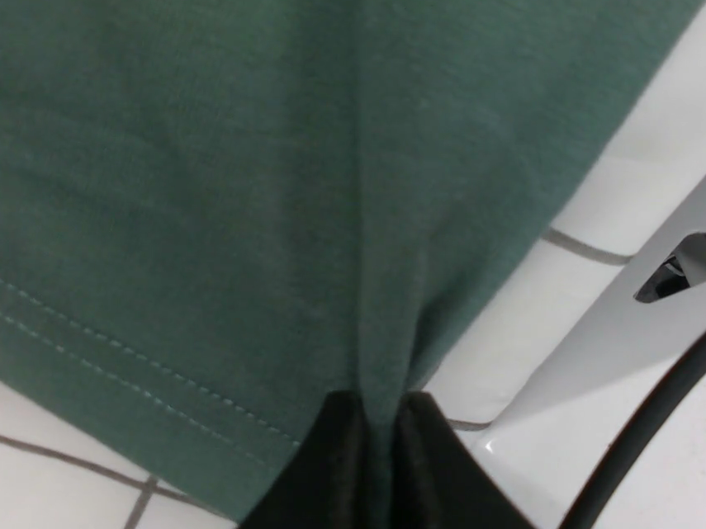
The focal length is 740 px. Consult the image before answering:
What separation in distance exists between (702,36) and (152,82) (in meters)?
0.091

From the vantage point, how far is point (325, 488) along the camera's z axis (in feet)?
0.281

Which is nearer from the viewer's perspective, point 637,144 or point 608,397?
point 637,144

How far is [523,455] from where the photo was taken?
19.2 centimetres

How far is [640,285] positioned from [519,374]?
0.217 feet

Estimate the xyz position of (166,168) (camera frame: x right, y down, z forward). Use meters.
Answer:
(-0.034, -0.018, 0.138)

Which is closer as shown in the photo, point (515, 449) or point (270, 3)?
point (270, 3)

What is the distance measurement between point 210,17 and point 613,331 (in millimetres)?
127

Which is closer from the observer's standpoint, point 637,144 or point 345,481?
point 345,481

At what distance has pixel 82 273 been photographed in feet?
0.488

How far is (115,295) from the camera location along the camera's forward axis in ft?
0.493

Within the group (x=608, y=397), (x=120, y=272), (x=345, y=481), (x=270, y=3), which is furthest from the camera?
(x=608, y=397)

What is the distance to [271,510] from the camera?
8.2 centimetres

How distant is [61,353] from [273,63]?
0.076m

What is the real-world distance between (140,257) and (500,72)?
0.076 m

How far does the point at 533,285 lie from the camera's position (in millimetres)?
143

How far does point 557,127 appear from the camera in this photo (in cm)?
12.8

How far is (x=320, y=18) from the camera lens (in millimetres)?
124

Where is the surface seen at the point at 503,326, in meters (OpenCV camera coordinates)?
(0.030, 0.012, 0.148)

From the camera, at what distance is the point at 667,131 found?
127 millimetres

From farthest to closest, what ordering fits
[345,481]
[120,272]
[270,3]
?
1. [120,272]
2. [270,3]
3. [345,481]

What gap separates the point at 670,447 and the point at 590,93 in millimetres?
112

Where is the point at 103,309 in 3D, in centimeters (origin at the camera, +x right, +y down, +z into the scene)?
(-5.0, 0.9, 15.2)
